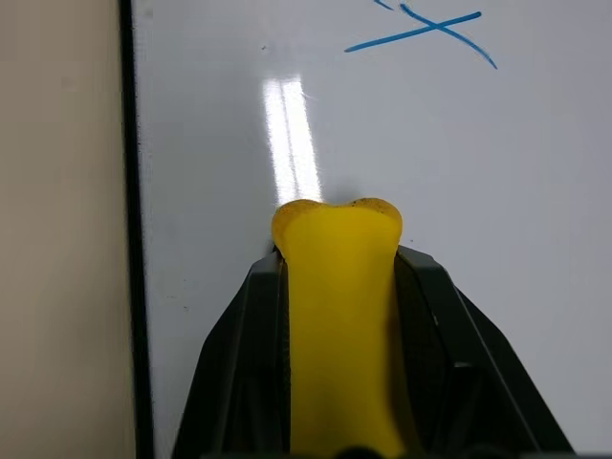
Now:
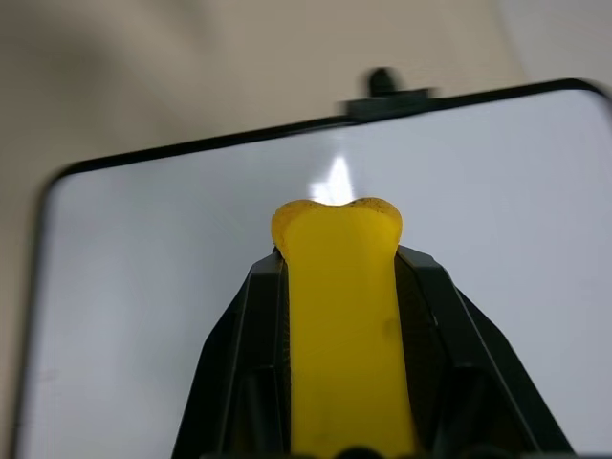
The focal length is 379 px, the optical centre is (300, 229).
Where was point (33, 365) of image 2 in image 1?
out of view
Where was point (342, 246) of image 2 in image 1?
moved
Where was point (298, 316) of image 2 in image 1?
moved
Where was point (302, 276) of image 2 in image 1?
moved
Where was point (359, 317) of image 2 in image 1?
moved
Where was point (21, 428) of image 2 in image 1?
[134, 39]
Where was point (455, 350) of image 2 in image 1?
on the gripper
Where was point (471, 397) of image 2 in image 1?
on the gripper
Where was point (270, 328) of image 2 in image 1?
on the gripper
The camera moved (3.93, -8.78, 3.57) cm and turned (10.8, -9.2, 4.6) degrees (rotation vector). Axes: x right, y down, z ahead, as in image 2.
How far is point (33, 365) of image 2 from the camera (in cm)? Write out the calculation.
Same point in image 1: out of view, so can't triangulate
Depth ~ 10.7 cm
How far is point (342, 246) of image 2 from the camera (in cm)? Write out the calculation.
Same point in image 1: it moved, so can't triangulate
Depth ~ 8.9 cm
